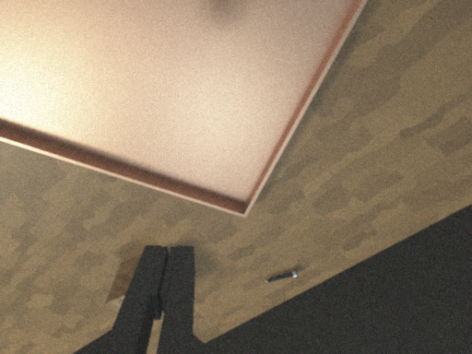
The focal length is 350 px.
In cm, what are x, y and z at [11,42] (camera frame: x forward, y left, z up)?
(18.2, 11.8, 7.1)

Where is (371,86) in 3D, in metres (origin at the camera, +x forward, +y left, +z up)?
(0.194, -0.076, 0.051)

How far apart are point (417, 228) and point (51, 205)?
26.8 centimetres

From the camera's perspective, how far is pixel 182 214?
0.254 metres

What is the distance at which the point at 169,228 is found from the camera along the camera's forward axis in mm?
263

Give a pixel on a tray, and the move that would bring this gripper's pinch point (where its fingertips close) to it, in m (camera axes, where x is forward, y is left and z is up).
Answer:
[166, 87], offset (0.083, 0.018, 0.077)

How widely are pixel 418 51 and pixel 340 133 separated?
59 millimetres

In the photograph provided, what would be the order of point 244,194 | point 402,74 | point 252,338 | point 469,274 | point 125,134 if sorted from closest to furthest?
point 402,74
point 125,134
point 244,194
point 469,274
point 252,338

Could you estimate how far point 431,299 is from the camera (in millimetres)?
477

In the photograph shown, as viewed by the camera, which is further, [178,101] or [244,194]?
[244,194]

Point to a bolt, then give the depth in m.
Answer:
(283, 275), 0.284 m

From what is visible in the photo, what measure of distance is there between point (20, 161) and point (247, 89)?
15.9 cm

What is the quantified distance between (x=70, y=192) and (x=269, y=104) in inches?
6.03

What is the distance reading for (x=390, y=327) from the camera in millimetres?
493

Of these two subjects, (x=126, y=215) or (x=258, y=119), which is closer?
(x=258, y=119)

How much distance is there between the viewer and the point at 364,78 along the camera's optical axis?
0.191 m

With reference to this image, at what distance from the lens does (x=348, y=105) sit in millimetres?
201

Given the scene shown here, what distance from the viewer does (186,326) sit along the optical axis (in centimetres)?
8.5

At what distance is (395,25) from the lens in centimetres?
17.5
